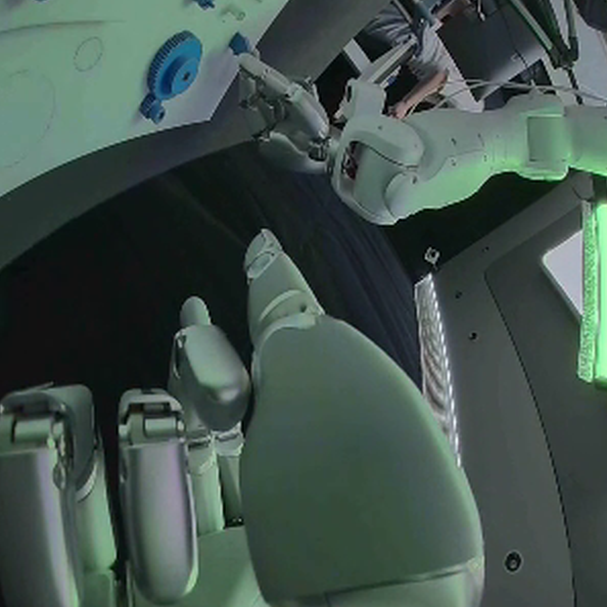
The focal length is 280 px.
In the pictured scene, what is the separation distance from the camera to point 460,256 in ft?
8.646

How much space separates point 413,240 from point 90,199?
9.749 ft

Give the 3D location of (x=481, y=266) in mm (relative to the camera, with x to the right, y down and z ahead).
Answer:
(1637, -322, 2301)

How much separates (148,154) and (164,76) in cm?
12.9

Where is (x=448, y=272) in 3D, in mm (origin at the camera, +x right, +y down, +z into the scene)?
(1473, -287, 2643)

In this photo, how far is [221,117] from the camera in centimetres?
41.9

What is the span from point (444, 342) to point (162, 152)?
2.235 metres

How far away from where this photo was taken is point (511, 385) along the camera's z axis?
1.413m

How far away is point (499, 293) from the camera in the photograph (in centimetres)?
194.3

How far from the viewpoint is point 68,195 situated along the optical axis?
0.214 metres

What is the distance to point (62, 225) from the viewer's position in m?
0.230

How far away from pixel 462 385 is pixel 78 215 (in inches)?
80.23

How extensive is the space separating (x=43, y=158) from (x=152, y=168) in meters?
0.199

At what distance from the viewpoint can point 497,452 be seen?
1.228 meters

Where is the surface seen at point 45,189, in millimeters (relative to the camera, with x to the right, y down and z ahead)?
(-227, -97, 177)

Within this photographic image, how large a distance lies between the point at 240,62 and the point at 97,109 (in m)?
0.169

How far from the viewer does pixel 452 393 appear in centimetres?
170.8

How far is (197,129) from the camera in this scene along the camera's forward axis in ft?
1.259
